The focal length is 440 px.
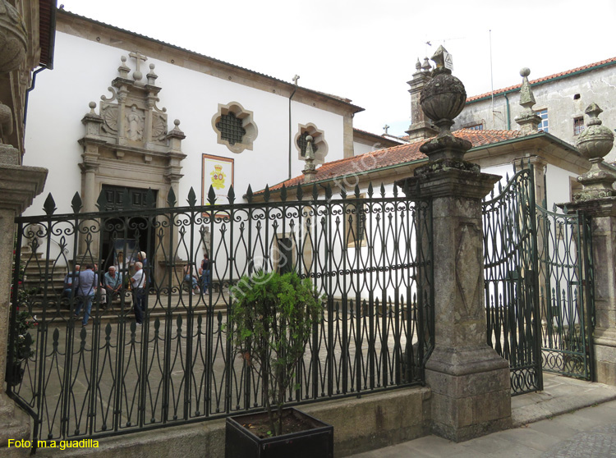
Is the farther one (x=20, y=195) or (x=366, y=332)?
(x=366, y=332)

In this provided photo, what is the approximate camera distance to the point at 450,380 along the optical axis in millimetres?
4012

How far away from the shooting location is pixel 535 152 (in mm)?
10086

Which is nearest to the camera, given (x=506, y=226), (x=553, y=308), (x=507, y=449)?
(x=507, y=449)

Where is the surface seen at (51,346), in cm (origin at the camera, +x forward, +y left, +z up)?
(725, 422, -194)

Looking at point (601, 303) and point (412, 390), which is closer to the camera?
point (412, 390)

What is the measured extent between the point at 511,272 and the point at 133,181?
12.9 m

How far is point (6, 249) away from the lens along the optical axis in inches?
103

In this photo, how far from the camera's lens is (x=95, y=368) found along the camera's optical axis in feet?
10.0

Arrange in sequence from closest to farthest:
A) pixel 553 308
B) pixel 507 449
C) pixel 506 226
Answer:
pixel 507 449 → pixel 506 226 → pixel 553 308

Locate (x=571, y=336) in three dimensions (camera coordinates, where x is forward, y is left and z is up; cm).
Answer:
(607, -363, -148)

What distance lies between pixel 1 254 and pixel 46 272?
385 millimetres

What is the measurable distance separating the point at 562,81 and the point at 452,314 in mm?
24142

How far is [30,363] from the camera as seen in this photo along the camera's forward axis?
6.03 m

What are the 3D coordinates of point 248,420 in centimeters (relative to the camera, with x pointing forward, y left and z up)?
(318, 43, -138)

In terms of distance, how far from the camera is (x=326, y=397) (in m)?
3.80

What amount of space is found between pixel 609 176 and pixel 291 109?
50.2 ft

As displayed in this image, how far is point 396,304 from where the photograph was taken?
418 cm

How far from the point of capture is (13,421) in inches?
100

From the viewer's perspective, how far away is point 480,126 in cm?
2584

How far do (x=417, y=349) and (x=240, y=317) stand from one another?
2.14 m

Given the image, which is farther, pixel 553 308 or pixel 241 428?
pixel 553 308

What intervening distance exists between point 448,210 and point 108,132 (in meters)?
13.1
